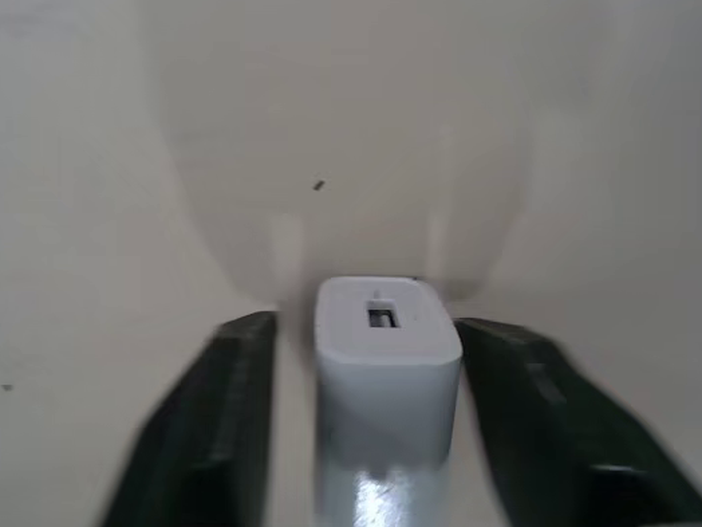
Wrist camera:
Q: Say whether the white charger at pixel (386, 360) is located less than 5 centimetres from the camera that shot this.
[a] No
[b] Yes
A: [a] No
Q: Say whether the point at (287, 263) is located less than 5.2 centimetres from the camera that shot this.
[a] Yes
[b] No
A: [b] No
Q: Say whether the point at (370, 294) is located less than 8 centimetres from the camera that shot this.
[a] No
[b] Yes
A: [a] No
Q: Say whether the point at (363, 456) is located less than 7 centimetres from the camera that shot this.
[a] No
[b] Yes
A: [a] No
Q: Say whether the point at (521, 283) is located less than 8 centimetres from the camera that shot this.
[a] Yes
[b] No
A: [b] No
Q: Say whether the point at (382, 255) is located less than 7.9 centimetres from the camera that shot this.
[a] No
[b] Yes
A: [a] No
